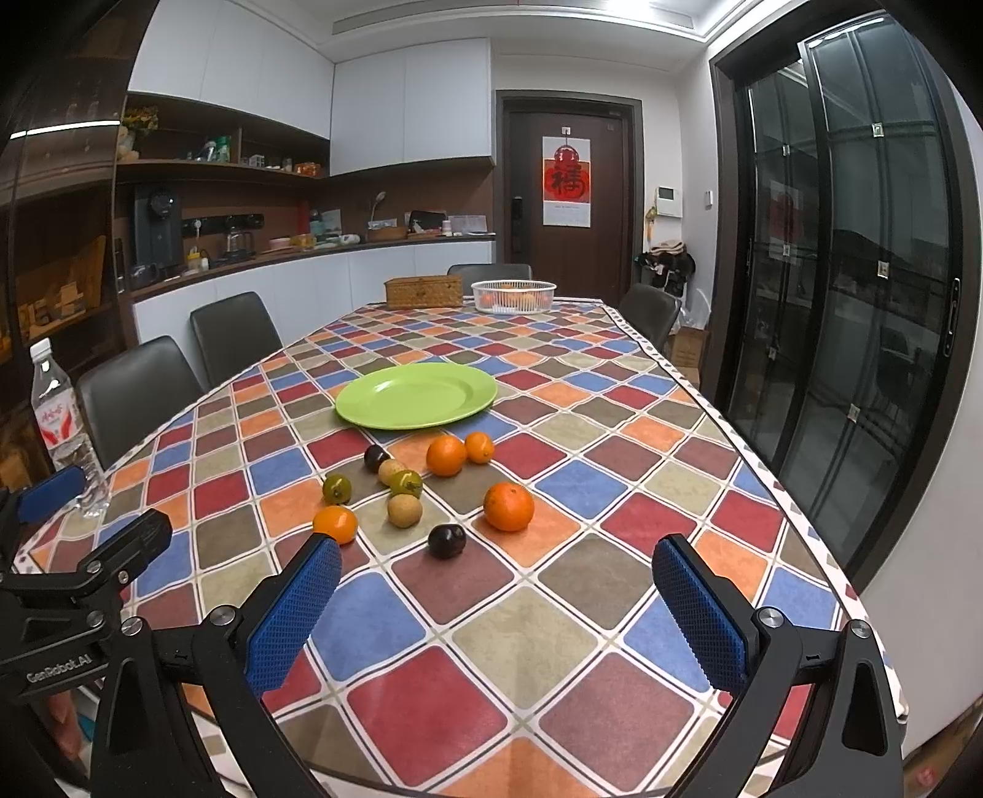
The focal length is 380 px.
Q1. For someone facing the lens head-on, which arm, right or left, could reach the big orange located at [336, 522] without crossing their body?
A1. right

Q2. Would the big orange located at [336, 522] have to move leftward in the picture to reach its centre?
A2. no

